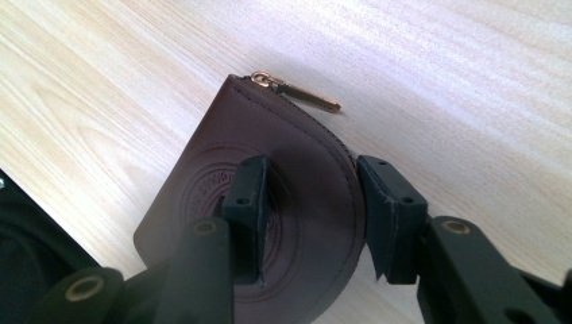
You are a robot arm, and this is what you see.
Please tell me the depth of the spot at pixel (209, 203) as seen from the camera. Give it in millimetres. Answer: 105 mm
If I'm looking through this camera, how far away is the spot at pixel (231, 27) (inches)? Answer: 5.3 in
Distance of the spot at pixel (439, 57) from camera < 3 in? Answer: no
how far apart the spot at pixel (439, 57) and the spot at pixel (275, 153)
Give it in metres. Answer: 0.073 m
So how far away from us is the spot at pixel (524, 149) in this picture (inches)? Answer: 4.3 in
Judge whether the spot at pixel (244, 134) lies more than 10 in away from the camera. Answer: no
